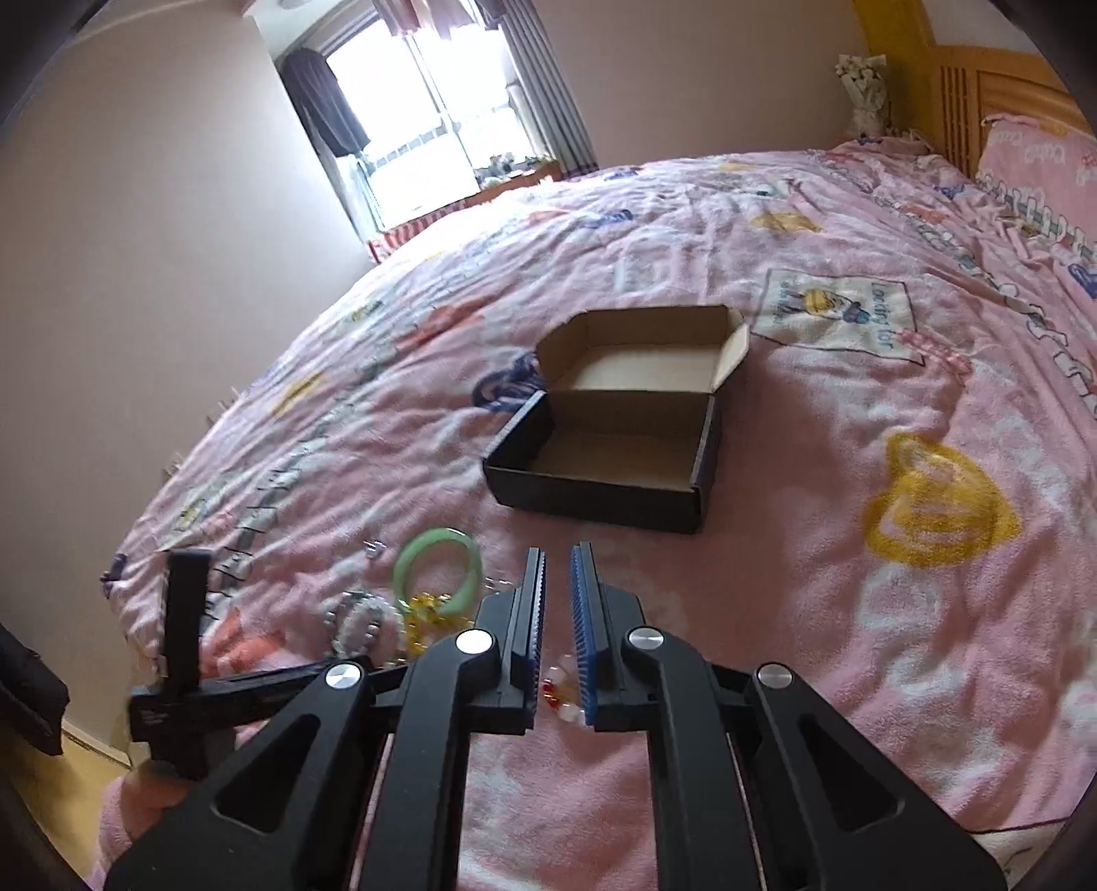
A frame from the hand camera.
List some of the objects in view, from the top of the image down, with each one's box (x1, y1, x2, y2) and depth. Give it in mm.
1. black cardboard box: [483, 306, 749, 533], 335 mm
2. green jade bangle: [392, 528, 483, 618], 269 mm
3. red and white bracelet: [541, 654, 588, 728], 206 mm

